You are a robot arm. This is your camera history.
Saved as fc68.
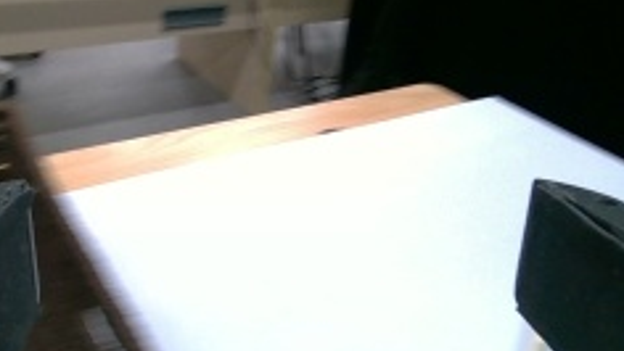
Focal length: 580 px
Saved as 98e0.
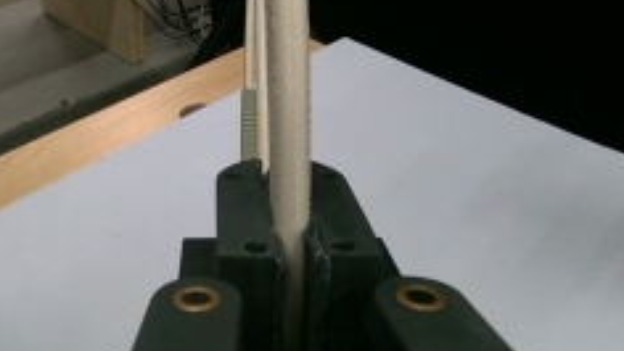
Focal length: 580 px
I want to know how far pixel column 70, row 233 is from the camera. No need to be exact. 45 cm
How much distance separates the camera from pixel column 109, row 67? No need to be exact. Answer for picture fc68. 211 cm
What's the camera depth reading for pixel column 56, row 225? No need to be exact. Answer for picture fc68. 26 cm
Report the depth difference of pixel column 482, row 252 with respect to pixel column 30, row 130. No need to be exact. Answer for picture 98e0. -99 cm
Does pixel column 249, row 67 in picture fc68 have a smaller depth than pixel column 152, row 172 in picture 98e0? no
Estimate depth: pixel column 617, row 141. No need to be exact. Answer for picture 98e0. 113 cm
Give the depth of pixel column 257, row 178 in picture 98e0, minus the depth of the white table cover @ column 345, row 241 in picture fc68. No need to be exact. -37 cm
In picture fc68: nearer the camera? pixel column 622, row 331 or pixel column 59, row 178 pixel column 622, row 331
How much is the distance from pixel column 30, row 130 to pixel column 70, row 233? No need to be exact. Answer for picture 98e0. 120 cm
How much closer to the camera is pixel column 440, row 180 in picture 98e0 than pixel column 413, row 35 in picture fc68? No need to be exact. 104 cm
